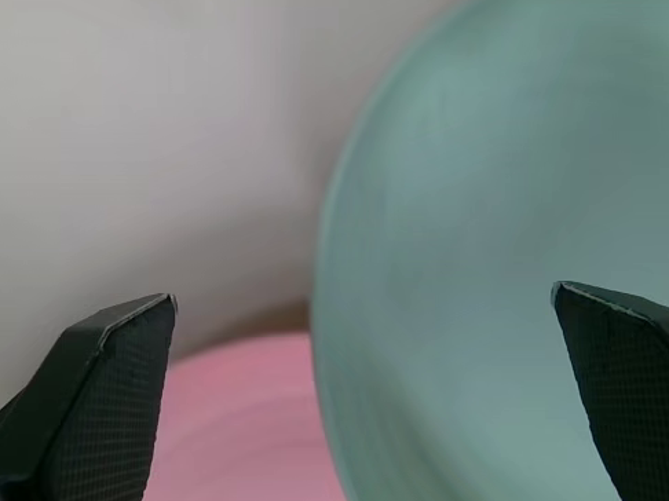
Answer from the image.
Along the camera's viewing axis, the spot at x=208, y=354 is 0.16 m out.
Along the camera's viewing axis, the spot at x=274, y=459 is 0.15 m out.
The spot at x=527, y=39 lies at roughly 0.16 m from the camera.
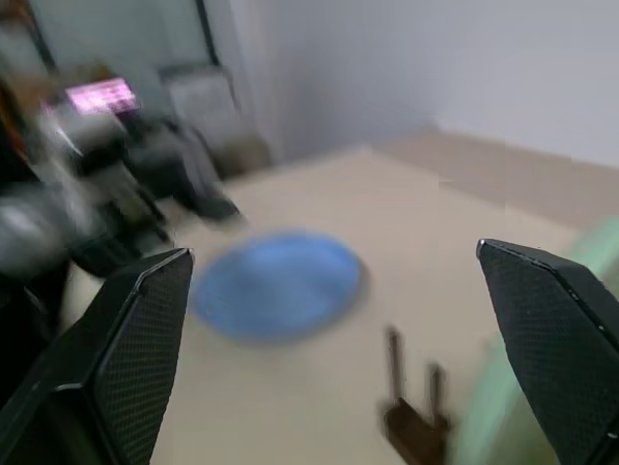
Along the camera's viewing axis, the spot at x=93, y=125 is 0.28 m out.
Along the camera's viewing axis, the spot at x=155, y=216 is 0.31 m out.
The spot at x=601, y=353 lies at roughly 0.06 m from the camera.
